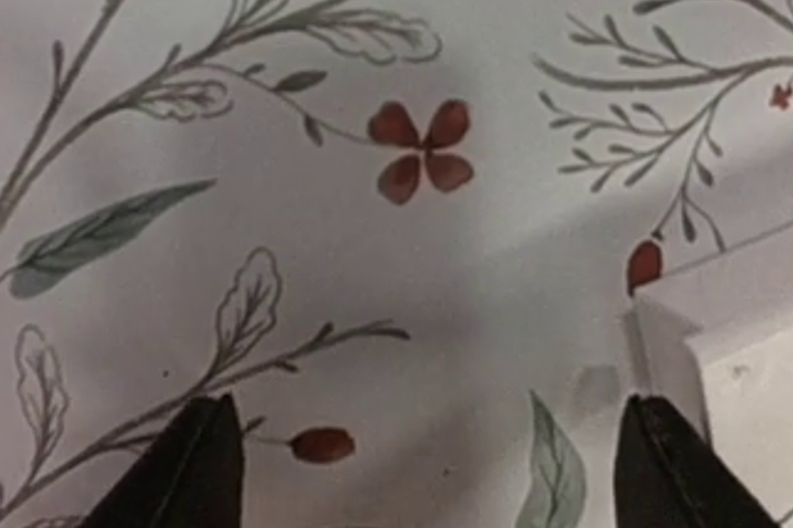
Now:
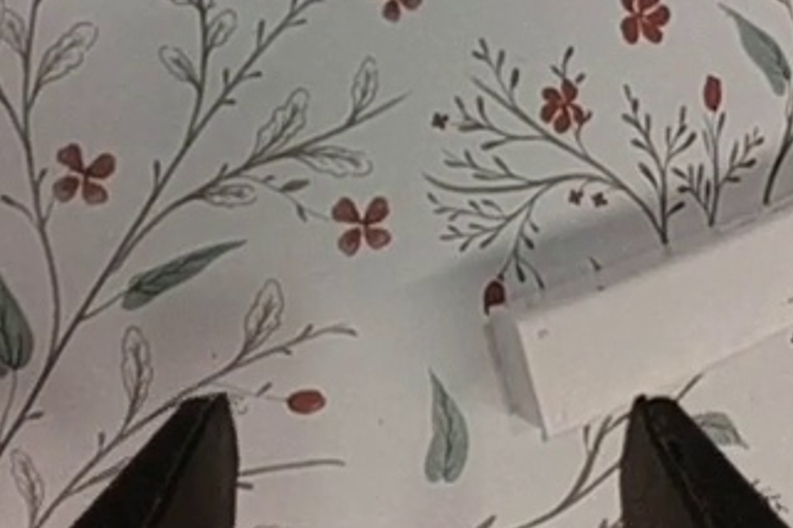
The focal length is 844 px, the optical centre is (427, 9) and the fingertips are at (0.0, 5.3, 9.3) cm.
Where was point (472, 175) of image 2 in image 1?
[618, 59]
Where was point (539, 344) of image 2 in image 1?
[732, 384]
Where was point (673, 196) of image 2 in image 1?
out of view
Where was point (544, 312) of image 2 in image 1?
[745, 326]
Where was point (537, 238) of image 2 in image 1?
[718, 166]
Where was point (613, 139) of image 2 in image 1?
out of view
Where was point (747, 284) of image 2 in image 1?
out of view
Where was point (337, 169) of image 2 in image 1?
[377, 50]
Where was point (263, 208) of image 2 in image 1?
[244, 122]
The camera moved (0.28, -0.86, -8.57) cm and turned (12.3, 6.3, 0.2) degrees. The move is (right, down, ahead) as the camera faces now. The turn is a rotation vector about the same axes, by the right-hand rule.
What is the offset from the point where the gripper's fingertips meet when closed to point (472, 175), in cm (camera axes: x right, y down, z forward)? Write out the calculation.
Match in image 1: (618, 59)
Lens distortion: small
With the camera's turn undone = (618, 59) rotated by (-12.3, -6.3, -0.2) degrees = (528, 243)
Parallax in y = 243 - 175 = 68 px
Pixels from centre = 243 - 9 = 234 px
Depth = (focal length × move down - pixels from centre × move ahead) / parallax = (844 × (-0.86) - 234 × (-8.57)) / 68 = (-725.84 - (-2005.38)) / 68 = 1279.54 / 68 = 18.8 cm
Right of the camera = (x - centre x) × depth / focal length = (472 - 427) × 18.8 / 844 = 1.0 cm
Down from the camera = (y - centre y) × depth / focal length = (175 - 9) × 18.8 / 844 = 3.7 cm
From the fingertips = (right, down, depth) - fingertips = (1.0, 3.7, 18.8) - (0.0, 5.3, 9.3) = (1.0, -1.6, 9.5) cm
Is that point where the fingertips would close? no
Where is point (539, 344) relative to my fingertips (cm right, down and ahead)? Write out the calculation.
Match in image 1: (732, 384)
Lens distortion: large, but it has little effect on this depth
With the camera's turn undone = (732, 384) rotated by (-12.3, -6.3, -0.2) degrees = (664, 608)
Parallax in y = 608 - 344 = 264 px
Pixels from centre = 608 - 9 = 599 px
Depth = (focal length × move down - pixels from centre × move ahead) / parallax = (844 × (-0.86) - 599 × (-8.57)) / 264 = (-725.84 - (-5133.43)) / 264 = 4407.59 / 264 = 16.7 cm
Right of the camera ≈ 2.4 cm
Down from the camera ≈ 7.1 cm
From the fingertips = (right, down, depth) - fingertips = (2.4, 7.1, 16.7) - (0.0, 5.3, 9.3) = (2.4, 1.8, 7.4) cm
Is that point where the fingertips would close? no
